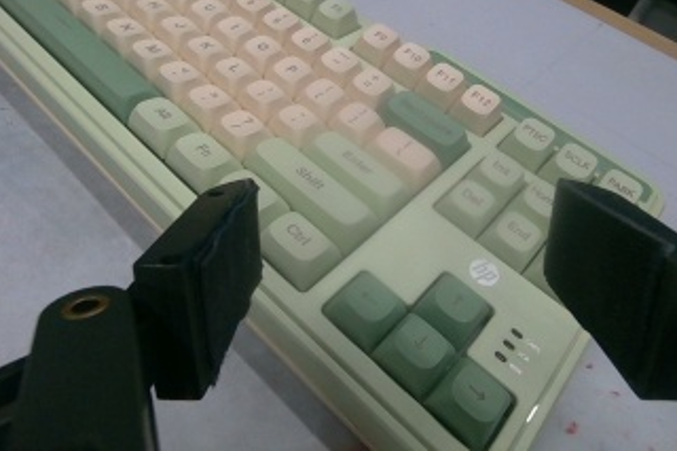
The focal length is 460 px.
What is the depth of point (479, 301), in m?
0.14
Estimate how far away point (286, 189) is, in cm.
15.5
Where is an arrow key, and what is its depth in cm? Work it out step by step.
Location: (417, 341)
Opposite edges: (392, 332), (440, 377)
Span in pixels = sqrt((440 - 392)**2 + (377 - 332)**2) = 66 px
True span ~ 1.7 cm
Distance = focal length * true span / span in pixels = 460 * 1.7 / 66 = 11.8 cm
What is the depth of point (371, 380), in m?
0.12
